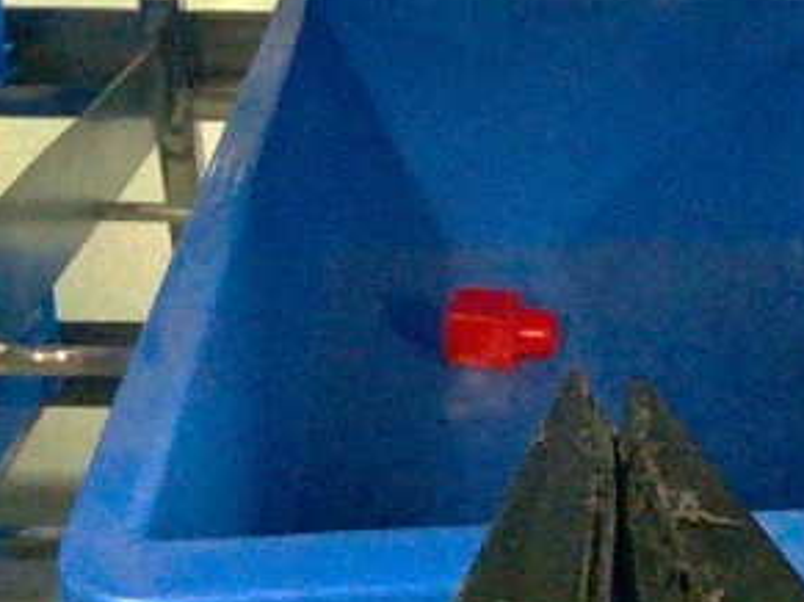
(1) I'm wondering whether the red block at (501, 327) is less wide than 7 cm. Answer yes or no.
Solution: yes
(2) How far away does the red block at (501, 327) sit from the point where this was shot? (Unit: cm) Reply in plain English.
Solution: The red block at (501, 327) sits 57.9 cm from the camera.
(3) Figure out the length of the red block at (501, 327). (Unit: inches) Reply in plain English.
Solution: The overall length of the red block at (501, 327) works out to 2.4 in.
